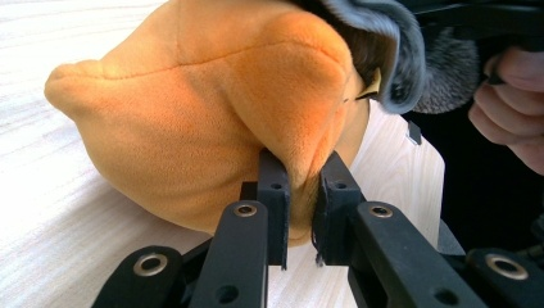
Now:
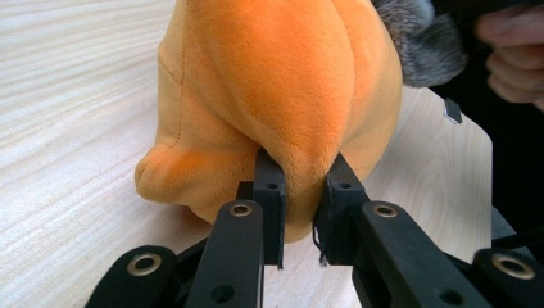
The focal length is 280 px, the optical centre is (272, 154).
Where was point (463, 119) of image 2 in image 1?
[423, 142]
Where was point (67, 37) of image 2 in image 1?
[63, 31]
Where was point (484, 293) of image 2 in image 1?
on the gripper
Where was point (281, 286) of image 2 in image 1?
hidden
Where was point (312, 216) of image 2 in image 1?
on the gripper
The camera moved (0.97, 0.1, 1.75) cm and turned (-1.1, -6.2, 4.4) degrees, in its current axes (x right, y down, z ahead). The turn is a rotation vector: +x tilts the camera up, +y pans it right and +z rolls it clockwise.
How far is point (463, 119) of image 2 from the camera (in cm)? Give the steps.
Same point in image 1: (423, 142)
Lens distortion: small
Without the rotation = (423, 142) rotated by (1.1, 6.2, -4.4) degrees = (463, 122)
Disparity in y = 122 - 119 = 3 px, too small to triangulate
Depth ~ 36.2 cm
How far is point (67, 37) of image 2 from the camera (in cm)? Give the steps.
Same point in image 1: (63, 31)
Lens distortion: small
Without the rotation = (63, 31) rotated by (1.1, 6.2, -4.4) degrees = (97, 48)
Disparity in x = 97 - 67 = 30 px
Pixels from centre = 97 - 272 = -175 px
Depth = (focal length * move right - pixels from centre * move ahead) / disparity = (280 * 0.97 - (-175) * 1.75) / 30 = (271.6 - (-306.25)) / 30 = 577.85 / 30 = 19.3 cm
